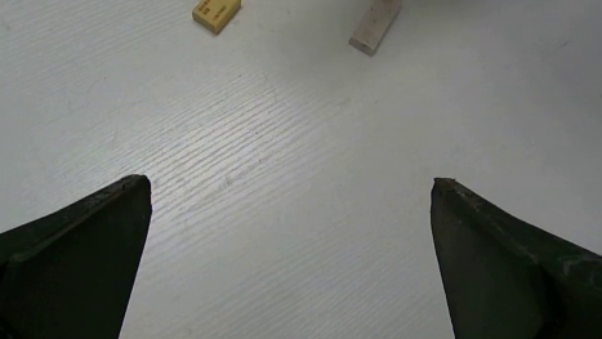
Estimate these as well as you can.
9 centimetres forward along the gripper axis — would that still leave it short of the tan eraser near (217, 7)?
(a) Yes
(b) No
(a)
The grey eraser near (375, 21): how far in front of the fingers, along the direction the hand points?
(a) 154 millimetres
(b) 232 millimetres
(b)
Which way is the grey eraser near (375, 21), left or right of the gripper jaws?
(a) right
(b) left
(a)
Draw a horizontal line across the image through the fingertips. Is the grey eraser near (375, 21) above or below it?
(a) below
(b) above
(b)
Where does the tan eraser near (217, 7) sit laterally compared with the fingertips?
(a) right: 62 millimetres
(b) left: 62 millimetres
(b)
